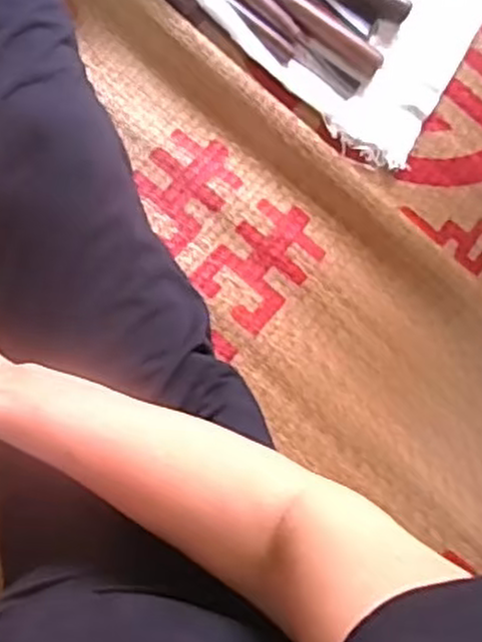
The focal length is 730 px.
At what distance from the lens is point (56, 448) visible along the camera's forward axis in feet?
1.404

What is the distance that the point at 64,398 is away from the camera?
17.53 inches

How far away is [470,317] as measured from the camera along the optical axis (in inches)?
25.39

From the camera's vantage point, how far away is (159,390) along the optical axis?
47.3 cm

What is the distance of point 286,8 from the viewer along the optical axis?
0.606 meters

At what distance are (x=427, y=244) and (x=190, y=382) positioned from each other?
0.827 ft

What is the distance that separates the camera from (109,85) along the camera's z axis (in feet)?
1.919

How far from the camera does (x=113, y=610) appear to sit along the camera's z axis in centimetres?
38.9

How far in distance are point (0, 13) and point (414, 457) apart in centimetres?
47.5

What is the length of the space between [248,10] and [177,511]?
41.4 cm

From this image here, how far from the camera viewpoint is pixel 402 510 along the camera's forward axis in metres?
0.634

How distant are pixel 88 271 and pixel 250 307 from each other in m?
0.185

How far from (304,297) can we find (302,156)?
0.118 meters

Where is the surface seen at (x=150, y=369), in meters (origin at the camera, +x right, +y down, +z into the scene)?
(-0.059, 0.028, 0.472)

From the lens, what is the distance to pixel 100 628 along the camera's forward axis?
366 mm

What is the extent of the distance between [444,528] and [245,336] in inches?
8.85

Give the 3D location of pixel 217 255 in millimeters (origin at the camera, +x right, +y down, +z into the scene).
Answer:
(-21, -57, 607)

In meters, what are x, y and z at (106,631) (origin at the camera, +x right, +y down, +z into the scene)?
(-0.065, 0.142, 0.362)
